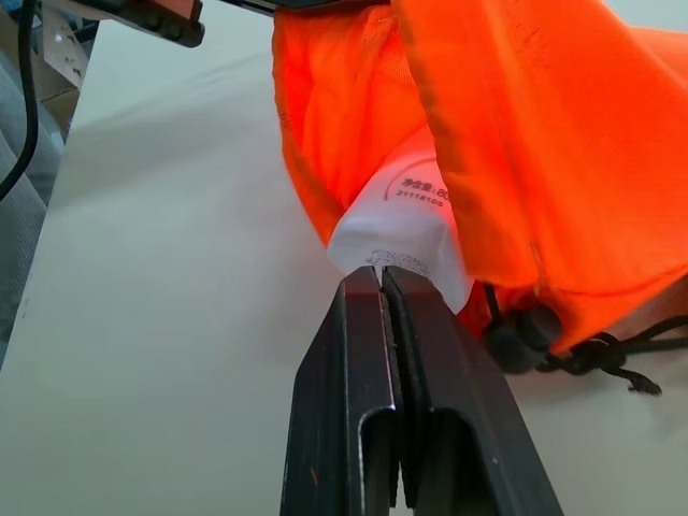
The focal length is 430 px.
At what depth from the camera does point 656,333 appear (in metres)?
0.114

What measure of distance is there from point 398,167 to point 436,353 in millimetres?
71

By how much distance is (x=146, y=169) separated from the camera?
0.223m

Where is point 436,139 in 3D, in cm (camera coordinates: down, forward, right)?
(-3.0, 10.6, 2.5)

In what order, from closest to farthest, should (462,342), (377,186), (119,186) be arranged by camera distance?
1. (462,342)
2. (377,186)
3. (119,186)

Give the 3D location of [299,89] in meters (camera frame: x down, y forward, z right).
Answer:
(-0.059, 0.148, -0.014)

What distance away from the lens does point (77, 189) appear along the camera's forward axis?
22.4cm

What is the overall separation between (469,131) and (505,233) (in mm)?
29

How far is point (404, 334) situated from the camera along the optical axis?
6.7cm

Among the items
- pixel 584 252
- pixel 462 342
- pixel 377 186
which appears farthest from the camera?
pixel 377 186

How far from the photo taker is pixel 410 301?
73mm

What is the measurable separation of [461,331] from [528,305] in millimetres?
34

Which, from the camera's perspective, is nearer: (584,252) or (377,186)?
(584,252)

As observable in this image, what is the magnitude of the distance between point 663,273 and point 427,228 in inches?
2.00

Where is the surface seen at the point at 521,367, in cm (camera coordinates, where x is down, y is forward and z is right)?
(2.6, 9.9, 4.3)

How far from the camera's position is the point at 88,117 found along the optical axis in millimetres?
275

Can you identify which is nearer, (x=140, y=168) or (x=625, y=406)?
(x=625, y=406)

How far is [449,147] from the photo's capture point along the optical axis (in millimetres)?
102

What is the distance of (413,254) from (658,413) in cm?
7.2

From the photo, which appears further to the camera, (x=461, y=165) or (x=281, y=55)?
(x=281, y=55)

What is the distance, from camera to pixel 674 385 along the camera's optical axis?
106 mm

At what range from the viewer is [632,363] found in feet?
0.361

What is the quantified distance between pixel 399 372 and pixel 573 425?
6.8cm
